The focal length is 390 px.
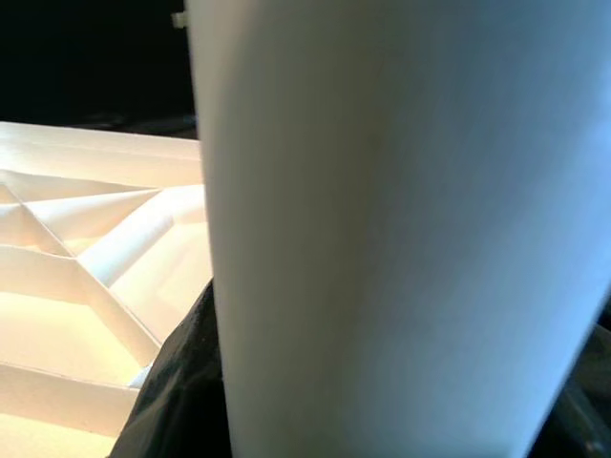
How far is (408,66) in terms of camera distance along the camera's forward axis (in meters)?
0.041

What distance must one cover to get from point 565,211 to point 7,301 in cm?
21.2

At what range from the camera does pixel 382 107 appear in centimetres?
4.3

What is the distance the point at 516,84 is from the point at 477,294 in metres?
0.026

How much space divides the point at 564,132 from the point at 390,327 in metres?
0.031

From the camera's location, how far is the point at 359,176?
0.045 metres

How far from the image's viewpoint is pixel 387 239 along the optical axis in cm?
4.7

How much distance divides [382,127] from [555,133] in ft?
0.065

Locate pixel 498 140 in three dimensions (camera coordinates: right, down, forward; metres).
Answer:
(0.022, -0.009, 0.043)

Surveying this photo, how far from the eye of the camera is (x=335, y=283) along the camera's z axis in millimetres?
51

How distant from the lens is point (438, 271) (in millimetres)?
49

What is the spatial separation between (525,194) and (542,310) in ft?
0.059

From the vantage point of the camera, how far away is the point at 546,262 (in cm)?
4.9

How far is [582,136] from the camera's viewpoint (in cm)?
4.4

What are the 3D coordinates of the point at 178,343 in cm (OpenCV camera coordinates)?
(-2.2, 2.1, 6.6)

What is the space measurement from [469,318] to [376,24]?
0.125 ft

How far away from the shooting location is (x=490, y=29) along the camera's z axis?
4.0 cm

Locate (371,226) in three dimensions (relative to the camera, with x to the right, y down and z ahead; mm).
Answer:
(8, 0, 47)
